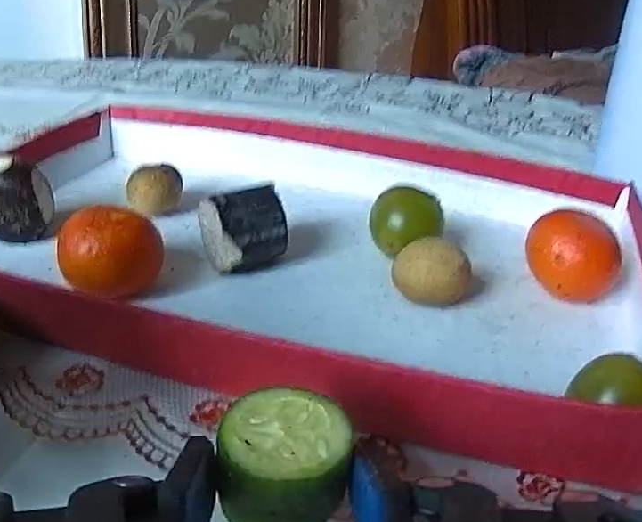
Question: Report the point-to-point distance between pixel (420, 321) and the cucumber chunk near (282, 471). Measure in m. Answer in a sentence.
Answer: distance from pixel (420, 321) to the cucumber chunk near (282, 471) is roughly 0.14 metres

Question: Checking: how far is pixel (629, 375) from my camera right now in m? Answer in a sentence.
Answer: Judging by eye, pixel (629, 375) is 0.18 metres from the camera.

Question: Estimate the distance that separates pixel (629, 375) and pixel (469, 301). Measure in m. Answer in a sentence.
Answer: Taking depth into account, pixel (629, 375) and pixel (469, 301) are 0.10 metres apart.

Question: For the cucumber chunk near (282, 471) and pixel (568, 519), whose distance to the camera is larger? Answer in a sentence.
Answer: Of the pair the cucumber chunk near (282, 471) and pixel (568, 519), the one farther out is the cucumber chunk near (282, 471).

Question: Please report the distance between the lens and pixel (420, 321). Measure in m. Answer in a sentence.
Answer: From the viewpoint of this photo, pixel (420, 321) is 0.26 metres away.

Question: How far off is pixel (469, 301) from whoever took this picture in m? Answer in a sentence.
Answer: Pixel (469, 301) lies at roughly 0.27 metres from the camera.

